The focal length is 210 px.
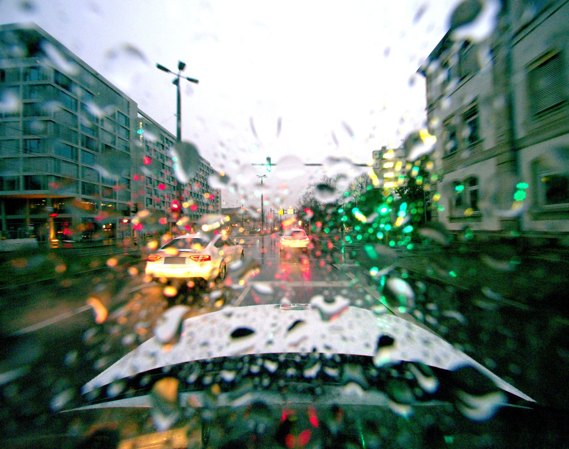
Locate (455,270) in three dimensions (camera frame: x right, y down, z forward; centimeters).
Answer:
(523, 146, 666)

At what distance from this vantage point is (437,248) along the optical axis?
11821 mm

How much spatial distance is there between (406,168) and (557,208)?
5866 mm

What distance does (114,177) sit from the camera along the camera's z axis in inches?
1933

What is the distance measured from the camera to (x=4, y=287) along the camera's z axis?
5.26 meters

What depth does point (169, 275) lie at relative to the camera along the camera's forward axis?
4.82 meters

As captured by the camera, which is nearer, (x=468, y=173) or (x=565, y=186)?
(x=565, y=186)

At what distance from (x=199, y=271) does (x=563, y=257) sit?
39.7 ft

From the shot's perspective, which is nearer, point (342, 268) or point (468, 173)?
point (342, 268)

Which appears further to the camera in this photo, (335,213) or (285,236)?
(335,213)

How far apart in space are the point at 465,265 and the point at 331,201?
173ft

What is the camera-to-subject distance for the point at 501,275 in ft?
18.8

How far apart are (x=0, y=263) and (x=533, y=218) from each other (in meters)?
24.4

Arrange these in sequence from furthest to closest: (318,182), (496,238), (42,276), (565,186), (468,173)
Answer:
(318,182), (468,173), (496,238), (565,186), (42,276)

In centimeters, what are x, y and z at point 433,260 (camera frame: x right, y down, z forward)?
(598, 153, 880)

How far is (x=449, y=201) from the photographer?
12985 millimetres

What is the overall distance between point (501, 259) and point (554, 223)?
7.37 feet

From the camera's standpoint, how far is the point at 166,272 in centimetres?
483

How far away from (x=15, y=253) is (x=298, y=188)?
183ft

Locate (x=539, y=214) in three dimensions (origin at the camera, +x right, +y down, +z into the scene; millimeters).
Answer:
(9864, -354, 8352)

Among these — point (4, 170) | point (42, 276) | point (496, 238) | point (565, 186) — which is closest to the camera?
point (42, 276)

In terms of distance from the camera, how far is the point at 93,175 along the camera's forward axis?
43792 millimetres

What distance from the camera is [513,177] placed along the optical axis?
9138 millimetres
